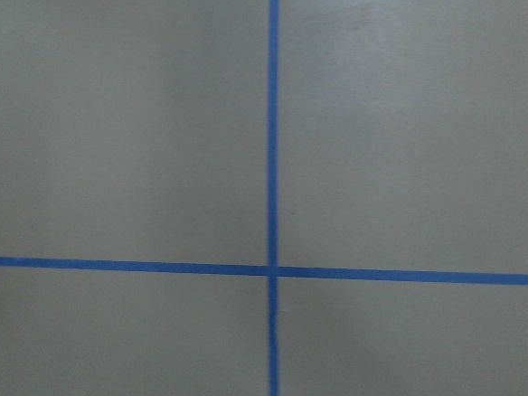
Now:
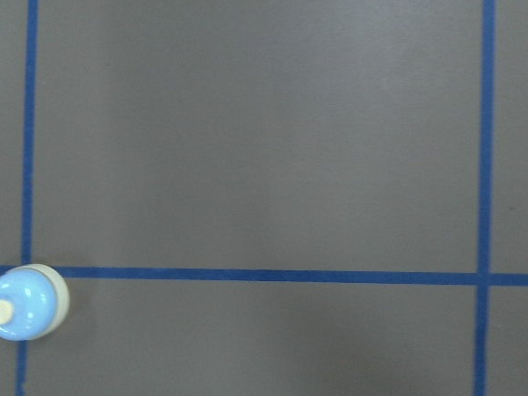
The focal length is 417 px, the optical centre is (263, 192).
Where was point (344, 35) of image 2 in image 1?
[150, 61]
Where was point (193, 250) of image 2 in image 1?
[24, 231]
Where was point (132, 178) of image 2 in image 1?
out of view
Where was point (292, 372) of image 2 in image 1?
[93, 333]
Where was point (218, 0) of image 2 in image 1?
[54, 28]
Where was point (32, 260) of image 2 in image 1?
out of view
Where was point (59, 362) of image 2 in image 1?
out of view
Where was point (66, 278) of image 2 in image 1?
out of view
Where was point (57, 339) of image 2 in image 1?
out of view
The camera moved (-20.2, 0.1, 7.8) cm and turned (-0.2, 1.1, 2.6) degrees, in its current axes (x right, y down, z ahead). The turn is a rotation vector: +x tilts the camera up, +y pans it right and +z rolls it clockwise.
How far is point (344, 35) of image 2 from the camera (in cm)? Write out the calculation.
Same point in image 1: (150, 61)
Lens distortion: small
With the camera's turn undone = (150, 61) rotated by (0.2, -1.1, -2.6) degrees = (135, 64)
Parallax in x = 135 - 344 = -209 px
Pixels from centre = 135 - 263 = -128 px
Depth = (focal length × move right - pixels from centre × move ahead) / parallax = (417 × (-20.2) - (-128) × 7.8) / (-209) = (-8423.4 - (-998.4)) / (-209) = -7425 / (-209) = 35.5 cm
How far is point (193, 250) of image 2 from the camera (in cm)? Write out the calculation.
Same point in image 1: (24, 231)
Lens distortion: small
With the camera's turn undone = (24, 231) rotated by (0.2, -1.1, -2.6) degrees = (15, 241)
Parallax in x = 15 - 193 = -178 px
Pixels from centre = 15 - 263 = -248 px
Depth = (focal length × move right - pixels from centre × move ahead) / parallax = (417 × (-20.2) - (-248) × 7.8) / (-178) = (-8423.4 - (-1934.4)) / (-178) = -6489 / (-178) = 36.5 cm
